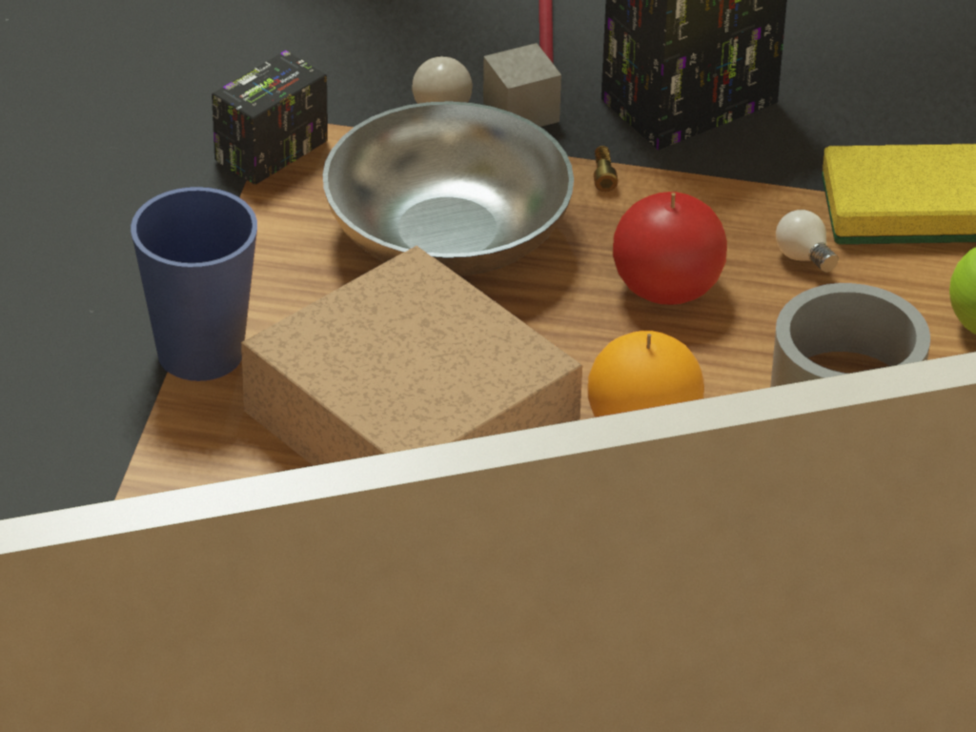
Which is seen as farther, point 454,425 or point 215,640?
point 454,425

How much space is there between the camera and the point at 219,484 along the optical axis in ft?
4.902

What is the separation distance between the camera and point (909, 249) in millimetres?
2196

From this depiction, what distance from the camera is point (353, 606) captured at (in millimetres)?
1538

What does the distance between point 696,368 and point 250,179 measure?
366 millimetres

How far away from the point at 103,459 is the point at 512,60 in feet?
1.409

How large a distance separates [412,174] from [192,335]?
0.779 feet

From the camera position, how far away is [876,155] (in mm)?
2227

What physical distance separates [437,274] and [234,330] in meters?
0.127

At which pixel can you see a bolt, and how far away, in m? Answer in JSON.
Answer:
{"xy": [604, 171], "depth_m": 2.226}

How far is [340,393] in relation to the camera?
1999mm

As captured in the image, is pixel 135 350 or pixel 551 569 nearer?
pixel 551 569

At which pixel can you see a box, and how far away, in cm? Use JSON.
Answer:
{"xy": [270, 117], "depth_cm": 221.0}

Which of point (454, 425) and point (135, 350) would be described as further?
point (135, 350)

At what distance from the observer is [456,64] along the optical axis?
2.276m

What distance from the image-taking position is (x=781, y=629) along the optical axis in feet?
5.335

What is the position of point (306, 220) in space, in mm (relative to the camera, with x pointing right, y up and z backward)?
(-116, 93, -2207)

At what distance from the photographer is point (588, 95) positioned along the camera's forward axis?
2315 mm

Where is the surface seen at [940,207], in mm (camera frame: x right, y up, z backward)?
(288, 101, -2188)
